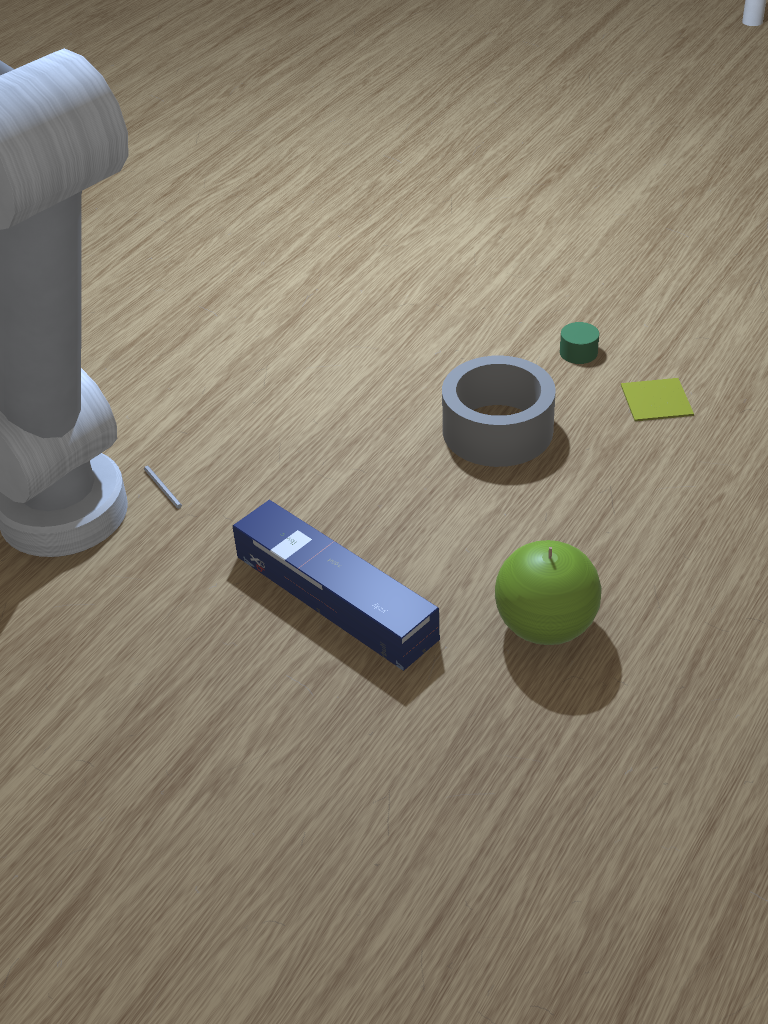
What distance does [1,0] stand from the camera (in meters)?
2.020

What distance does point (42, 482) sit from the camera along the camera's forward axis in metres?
1.057

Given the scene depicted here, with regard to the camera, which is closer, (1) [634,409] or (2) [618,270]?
(1) [634,409]

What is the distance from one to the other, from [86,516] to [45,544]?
0.136 feet

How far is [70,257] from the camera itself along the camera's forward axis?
0.904 m

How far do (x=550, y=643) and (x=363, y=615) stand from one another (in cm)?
14.3

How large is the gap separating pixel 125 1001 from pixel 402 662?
314 millimetres

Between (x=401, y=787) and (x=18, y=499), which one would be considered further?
(x=18, y=499)

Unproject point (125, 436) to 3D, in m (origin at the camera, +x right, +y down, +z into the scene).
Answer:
(-0.241, -0.070, 1.227)

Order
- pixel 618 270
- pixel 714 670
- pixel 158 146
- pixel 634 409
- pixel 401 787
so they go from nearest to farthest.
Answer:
pixel 401 787, pixel 714 670, pixel 634 409, pixel 618 270, pixel 158 146

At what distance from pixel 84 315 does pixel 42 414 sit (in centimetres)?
38.5

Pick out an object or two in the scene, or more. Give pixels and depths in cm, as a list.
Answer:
- cylinder (579, 342): 126.4 cm
- box (338, 584): 102.1 cm

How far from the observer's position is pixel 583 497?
1.138 metres

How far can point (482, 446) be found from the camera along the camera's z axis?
3.806 feet

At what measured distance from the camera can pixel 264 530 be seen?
3.509 ft

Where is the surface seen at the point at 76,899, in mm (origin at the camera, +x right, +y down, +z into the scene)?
(-204, 257, 872)

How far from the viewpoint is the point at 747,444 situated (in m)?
1.180

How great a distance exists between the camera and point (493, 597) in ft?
3.465
